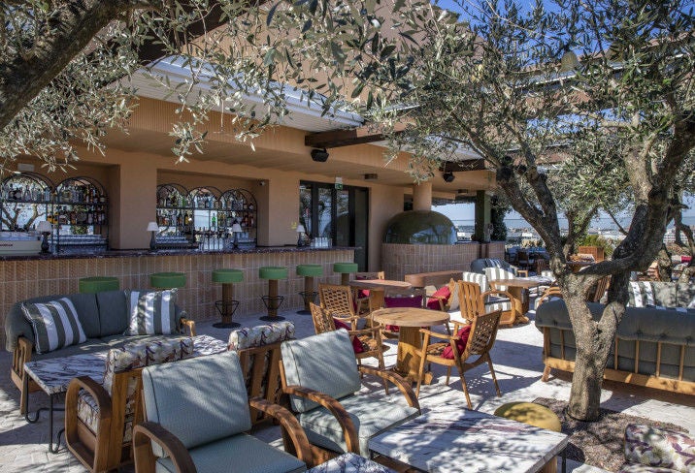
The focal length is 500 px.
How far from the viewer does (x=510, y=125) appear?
4531 mm

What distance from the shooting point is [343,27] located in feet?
7.39

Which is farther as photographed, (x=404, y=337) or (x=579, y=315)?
(x=404, y=337)

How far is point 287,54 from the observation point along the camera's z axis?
2.25 meters

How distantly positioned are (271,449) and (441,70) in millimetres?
3244

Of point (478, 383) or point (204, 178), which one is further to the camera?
point (204, 178)

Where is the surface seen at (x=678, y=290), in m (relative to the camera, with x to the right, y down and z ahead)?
(5.18, 0.84, 7.76)

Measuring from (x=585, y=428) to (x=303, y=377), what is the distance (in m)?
2.52

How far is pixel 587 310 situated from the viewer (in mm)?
4254

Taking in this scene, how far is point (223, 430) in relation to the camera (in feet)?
9.79

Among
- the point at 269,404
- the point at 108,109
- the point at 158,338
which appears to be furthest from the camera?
the point at 158,338

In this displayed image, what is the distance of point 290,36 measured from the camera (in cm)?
530

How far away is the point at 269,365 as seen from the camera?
4.24 metres

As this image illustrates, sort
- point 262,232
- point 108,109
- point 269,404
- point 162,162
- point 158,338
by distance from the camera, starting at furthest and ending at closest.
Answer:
point 262,232
point 162,162
point 158,338
point 108,109
point 269,404

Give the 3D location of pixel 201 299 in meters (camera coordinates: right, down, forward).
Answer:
(-2.54, 1.09, 8.64)

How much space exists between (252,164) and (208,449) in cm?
831

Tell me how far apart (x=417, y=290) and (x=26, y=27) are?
20.0 feet

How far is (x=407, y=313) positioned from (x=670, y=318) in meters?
2.57

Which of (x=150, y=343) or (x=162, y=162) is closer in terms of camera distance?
(x=150, y=343)

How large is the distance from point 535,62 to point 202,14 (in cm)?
284

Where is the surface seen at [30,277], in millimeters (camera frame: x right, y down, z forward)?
(-4310, 561, 6750)

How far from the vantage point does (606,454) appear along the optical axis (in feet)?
12.5

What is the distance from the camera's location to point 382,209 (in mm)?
14836
